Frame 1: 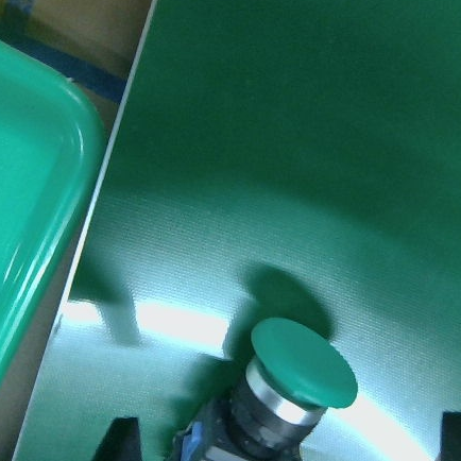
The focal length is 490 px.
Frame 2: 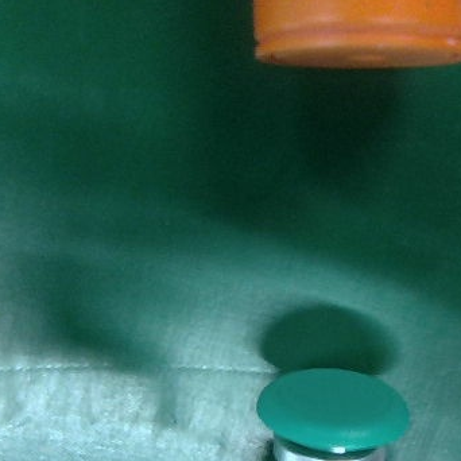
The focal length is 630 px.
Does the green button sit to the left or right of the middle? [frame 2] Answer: right
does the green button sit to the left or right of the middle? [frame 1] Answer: right
